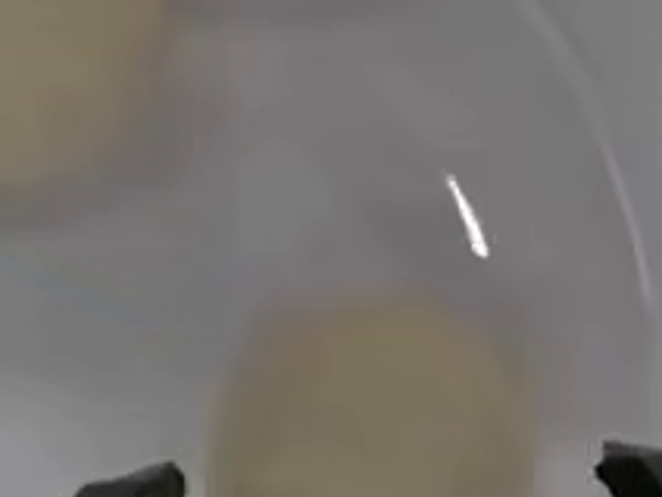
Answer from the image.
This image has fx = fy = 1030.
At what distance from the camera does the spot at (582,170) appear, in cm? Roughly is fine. approx. 27 cm
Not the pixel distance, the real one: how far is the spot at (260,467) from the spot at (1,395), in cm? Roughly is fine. approx. 6 cm
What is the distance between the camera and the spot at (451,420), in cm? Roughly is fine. approx. 27 cm
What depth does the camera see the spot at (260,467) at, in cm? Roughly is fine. approx. 25 cm
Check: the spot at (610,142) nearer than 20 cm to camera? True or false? false
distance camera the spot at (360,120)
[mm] approx. 259 mm
